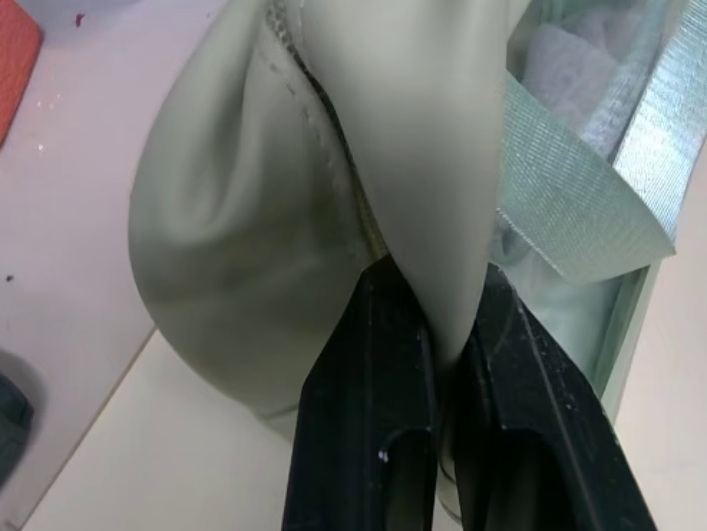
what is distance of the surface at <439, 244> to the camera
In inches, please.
2.6 inches
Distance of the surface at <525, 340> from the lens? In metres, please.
0.067 metres
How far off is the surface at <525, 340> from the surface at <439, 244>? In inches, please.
0.6 inches
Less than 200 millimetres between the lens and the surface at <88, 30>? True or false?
False
